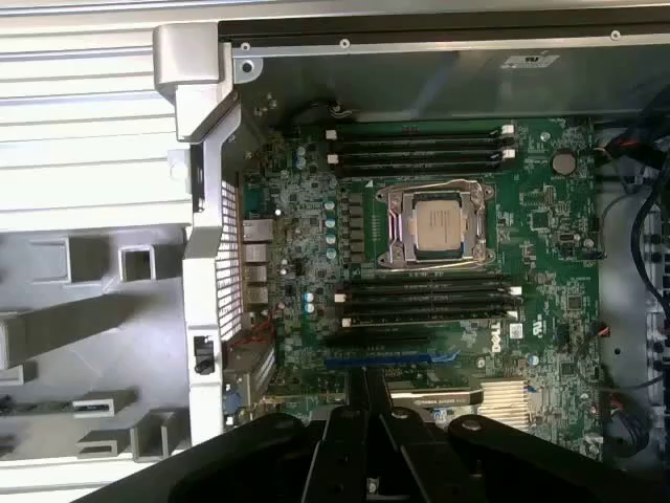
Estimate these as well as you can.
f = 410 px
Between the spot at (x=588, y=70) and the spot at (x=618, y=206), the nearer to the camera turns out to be the spot at (x=588, y=70).
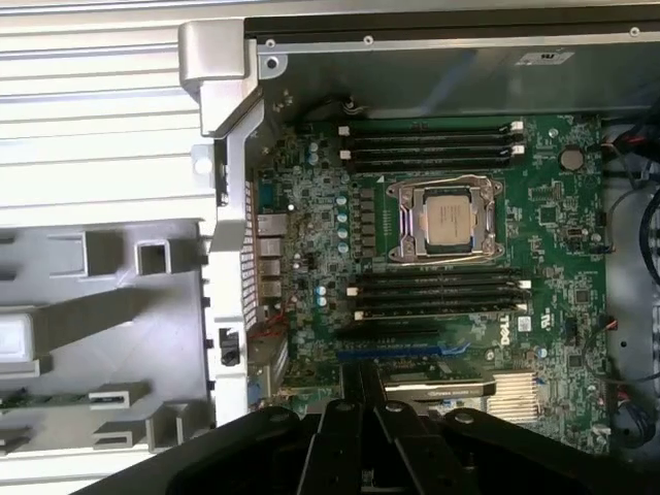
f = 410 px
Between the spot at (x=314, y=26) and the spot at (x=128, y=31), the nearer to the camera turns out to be the spot at (x=314, y=26).
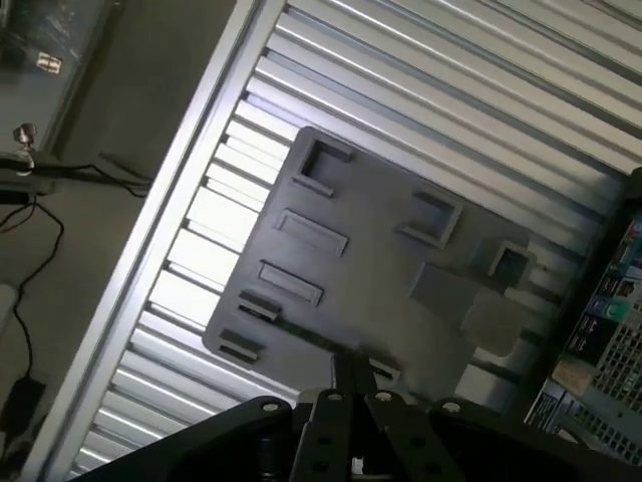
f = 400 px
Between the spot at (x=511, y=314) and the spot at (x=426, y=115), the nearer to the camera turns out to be the spot at (x=511, y=314).
